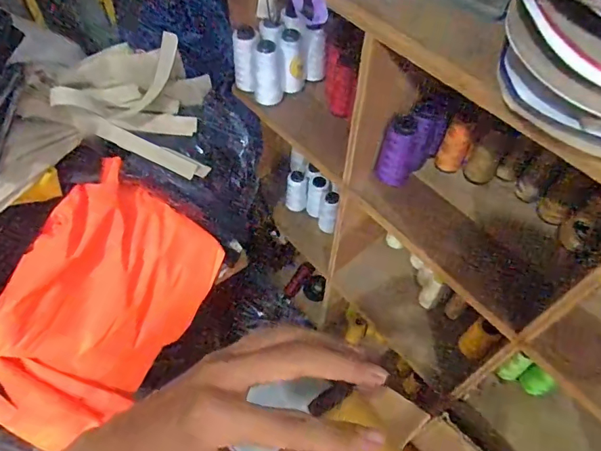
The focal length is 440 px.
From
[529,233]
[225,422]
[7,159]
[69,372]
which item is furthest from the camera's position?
[69,372]

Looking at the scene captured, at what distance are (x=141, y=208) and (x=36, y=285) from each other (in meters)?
0.208

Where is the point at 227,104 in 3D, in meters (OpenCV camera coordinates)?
(-0.146, -0.240, 0.865)

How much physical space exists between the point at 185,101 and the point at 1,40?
0.305 metres

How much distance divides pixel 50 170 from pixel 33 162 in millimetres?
30

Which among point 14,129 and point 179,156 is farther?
point 179,156

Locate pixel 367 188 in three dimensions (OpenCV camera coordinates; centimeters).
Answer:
(10.9, -6.0, 71.4)

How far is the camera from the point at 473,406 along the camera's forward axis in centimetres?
82.4

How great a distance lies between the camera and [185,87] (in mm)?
830

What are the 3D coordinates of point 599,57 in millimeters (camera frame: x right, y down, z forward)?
(232, -130, 338)

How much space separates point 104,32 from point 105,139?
1.453 feet

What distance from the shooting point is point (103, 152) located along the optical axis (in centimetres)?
74.3

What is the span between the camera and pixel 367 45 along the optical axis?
0.517 m

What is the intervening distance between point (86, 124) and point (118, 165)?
8.6cm

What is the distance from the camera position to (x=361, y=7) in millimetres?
515

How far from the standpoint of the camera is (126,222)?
0.770 meters

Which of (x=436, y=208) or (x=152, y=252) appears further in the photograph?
(x=152, y=252)

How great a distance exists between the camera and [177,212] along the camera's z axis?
849 mm

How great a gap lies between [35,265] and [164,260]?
22.3 cm

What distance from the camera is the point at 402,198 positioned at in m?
0.716

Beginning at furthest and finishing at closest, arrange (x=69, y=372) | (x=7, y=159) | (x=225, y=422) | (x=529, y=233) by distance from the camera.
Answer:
(x=69, y=372) → (x=529, y=233) → (x=7, y=159) → (x=225, y=422)

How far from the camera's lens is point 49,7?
924mm

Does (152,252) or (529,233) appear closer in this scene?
(529,233)
